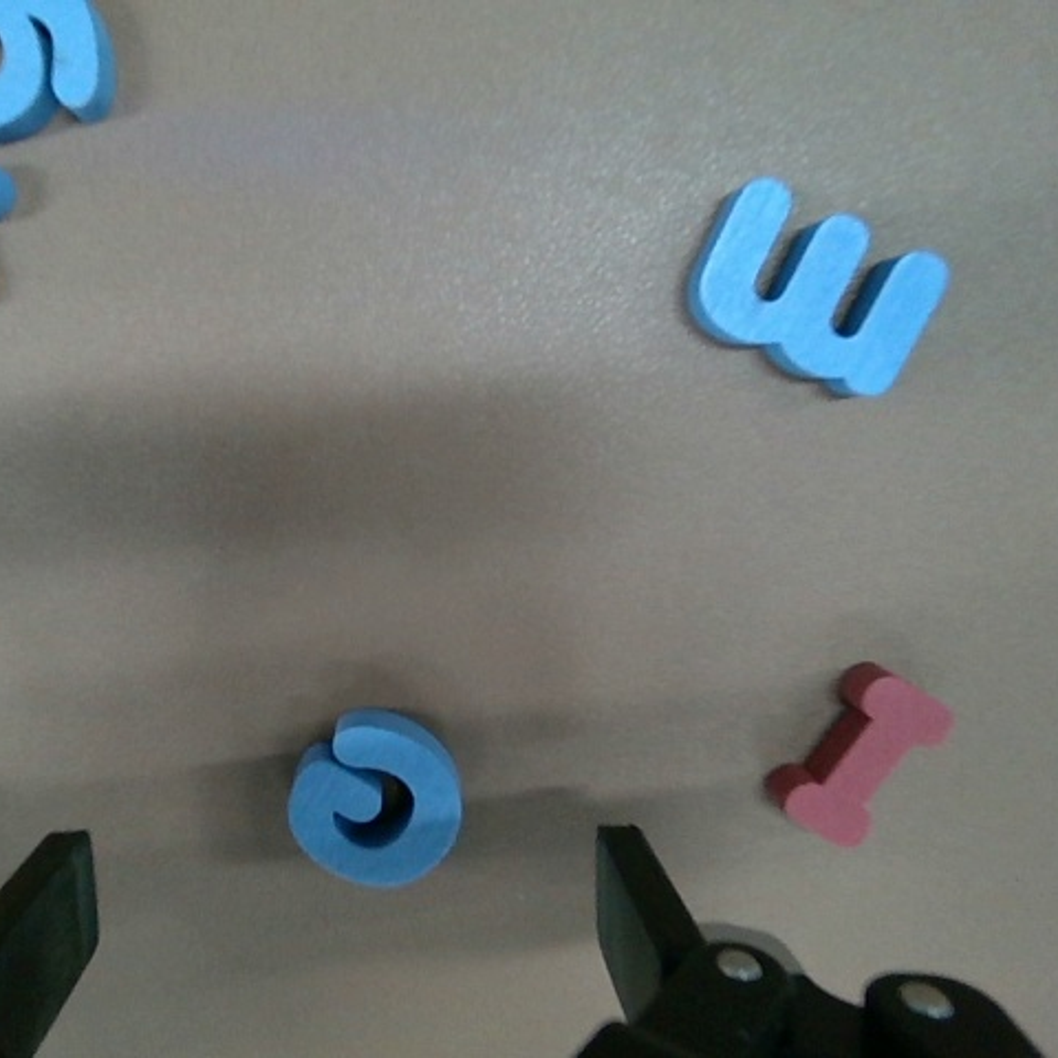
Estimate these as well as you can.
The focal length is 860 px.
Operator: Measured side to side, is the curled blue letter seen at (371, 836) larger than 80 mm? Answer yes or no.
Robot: no
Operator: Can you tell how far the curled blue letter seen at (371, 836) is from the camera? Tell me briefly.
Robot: About 164 mm from the camera.
